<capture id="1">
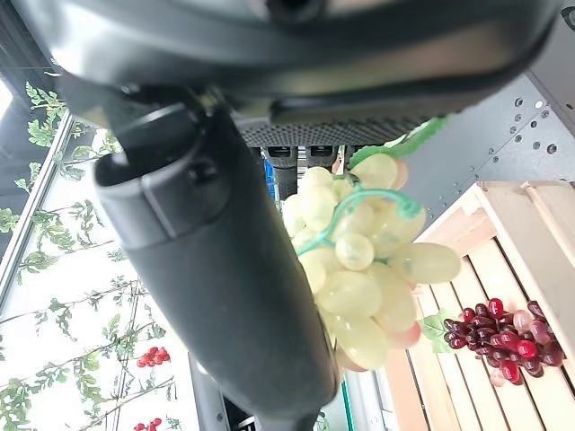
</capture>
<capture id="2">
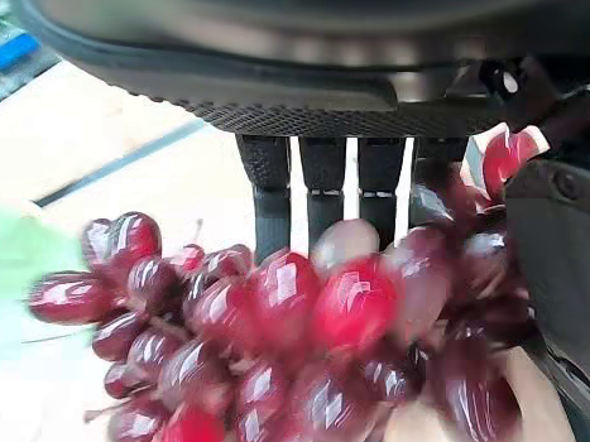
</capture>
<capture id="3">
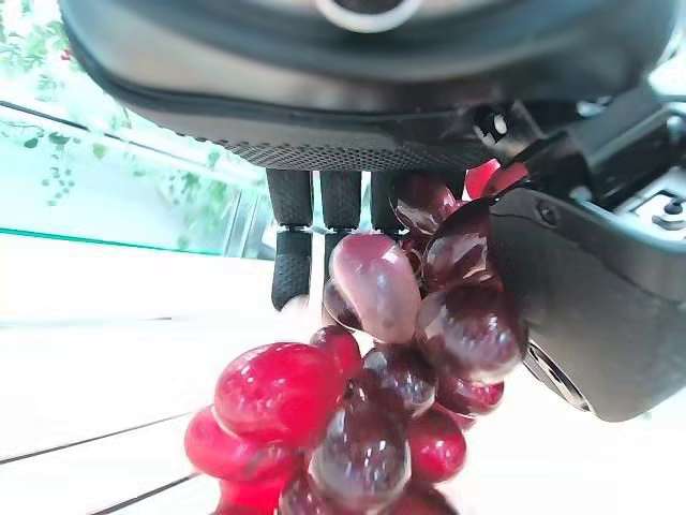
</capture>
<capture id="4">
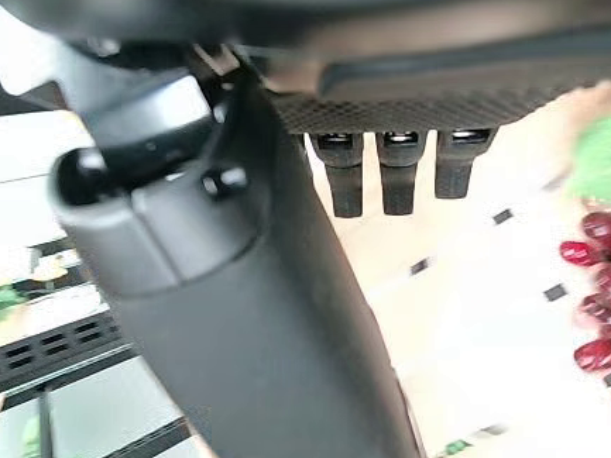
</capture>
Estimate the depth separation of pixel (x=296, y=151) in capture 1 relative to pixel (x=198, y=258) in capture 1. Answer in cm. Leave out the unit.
6.4

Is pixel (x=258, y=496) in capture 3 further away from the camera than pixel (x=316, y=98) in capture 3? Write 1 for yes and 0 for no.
1

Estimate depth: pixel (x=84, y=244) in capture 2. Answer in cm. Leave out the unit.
13.2

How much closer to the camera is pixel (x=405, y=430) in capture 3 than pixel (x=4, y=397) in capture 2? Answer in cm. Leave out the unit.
17.7

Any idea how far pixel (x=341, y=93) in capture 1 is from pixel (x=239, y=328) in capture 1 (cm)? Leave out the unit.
6.2

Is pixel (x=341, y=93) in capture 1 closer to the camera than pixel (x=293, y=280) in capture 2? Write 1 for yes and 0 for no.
1

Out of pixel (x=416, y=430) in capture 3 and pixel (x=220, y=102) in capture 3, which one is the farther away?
pixel (x=416, y=430) in capture 3

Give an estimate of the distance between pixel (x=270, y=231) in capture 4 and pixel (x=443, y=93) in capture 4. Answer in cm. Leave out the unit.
3.5

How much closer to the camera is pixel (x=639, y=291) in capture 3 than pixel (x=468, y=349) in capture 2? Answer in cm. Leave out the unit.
4.1

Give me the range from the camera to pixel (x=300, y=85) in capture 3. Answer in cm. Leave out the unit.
5.4

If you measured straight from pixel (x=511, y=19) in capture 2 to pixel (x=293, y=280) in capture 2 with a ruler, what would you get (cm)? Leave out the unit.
6.7

